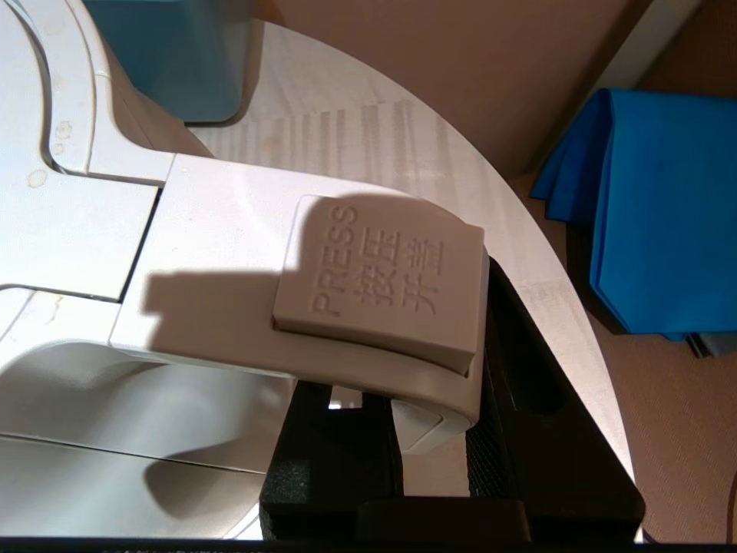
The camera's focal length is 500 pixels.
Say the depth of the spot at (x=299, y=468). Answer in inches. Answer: 2.9 in
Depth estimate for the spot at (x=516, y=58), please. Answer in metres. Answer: 0.495 m
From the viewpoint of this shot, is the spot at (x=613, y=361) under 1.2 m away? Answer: yes
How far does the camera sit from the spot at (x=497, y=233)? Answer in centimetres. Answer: 26.3 cm
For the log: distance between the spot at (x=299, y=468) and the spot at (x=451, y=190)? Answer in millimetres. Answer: 221 mm
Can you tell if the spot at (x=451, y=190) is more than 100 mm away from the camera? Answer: yes
